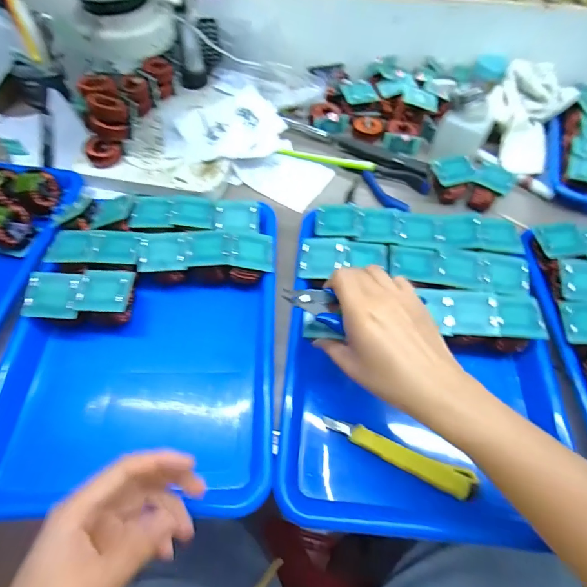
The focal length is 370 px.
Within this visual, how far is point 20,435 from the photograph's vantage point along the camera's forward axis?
1.105 ft

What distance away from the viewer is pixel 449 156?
1.594 ft

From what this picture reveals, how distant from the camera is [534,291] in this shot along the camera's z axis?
396mm

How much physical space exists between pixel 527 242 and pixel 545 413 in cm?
20.0

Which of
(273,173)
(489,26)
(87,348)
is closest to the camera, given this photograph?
(87,348)

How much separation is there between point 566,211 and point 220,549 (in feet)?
2.102

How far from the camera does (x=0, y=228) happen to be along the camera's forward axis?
0.404 meters

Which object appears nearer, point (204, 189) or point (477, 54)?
point (204, 189)

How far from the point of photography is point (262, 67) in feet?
1.807

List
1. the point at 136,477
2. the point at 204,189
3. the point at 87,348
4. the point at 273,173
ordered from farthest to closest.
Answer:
the point at 273,173 → the point at 204,189 → the point at 87,348 → the point at 136,477

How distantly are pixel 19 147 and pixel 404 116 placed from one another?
57.2 centimetres

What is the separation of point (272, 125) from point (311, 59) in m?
0.191

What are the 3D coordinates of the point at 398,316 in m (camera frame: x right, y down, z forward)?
(0.073, 0.016, 0.259)

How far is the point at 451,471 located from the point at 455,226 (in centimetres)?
25.0

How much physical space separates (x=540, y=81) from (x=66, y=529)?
28.71 inches

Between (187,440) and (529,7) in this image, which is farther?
(529,7)

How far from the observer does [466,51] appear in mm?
607

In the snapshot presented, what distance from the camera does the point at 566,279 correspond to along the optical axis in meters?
0.380

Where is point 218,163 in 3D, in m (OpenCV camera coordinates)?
(-0.101, -0.175, 0.498)

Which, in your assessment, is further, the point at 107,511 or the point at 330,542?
the point at 330,542

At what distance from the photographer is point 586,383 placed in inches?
13.30

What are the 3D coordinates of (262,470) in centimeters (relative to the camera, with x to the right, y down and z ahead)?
(-2.5, 14.5, 30.3)

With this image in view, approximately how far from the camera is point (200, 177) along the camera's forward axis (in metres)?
0.478
